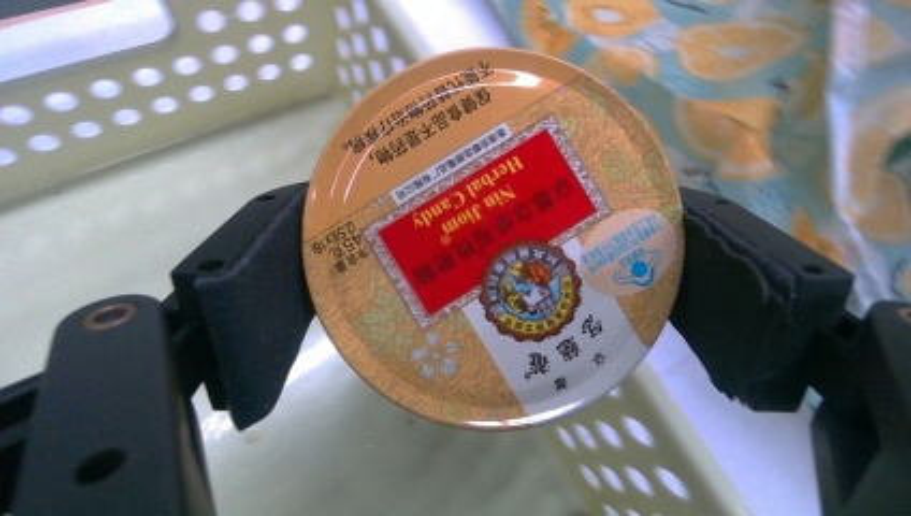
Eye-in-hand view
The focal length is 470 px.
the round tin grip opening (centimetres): 6.6
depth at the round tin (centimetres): 7.8
